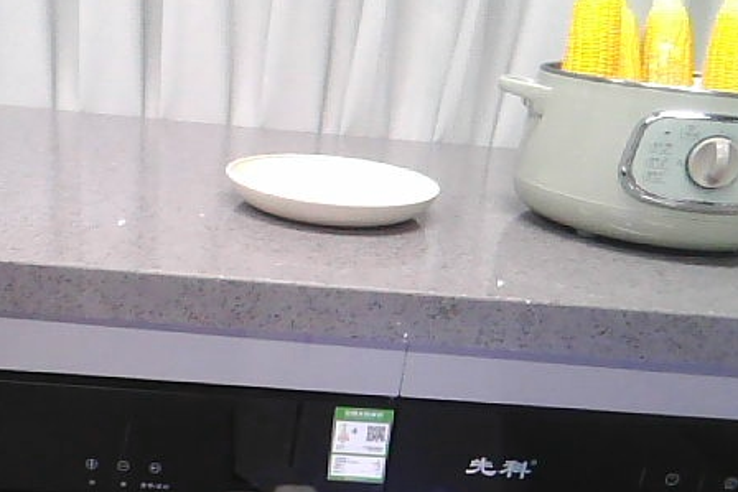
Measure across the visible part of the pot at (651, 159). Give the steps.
Physical size ~ 12.4 cm
Endpoints: (644, 242), (659, 86)
Size in pixels = sqrt((659 - 644)**2 + (242 - 86)**2) = 157 px
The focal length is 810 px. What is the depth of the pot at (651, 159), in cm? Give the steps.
Depth = focal length * physical size / size in pixels = 810 * 12.4 / 157 = 64.0 cm
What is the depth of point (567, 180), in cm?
70.4
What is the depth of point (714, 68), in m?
0.763
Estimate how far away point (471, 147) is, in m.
1.134
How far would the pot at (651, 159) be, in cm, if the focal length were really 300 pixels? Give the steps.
Depth = focal length * physical size / size in pixels = 300 * 12.4 / 157 = 23.7 cm
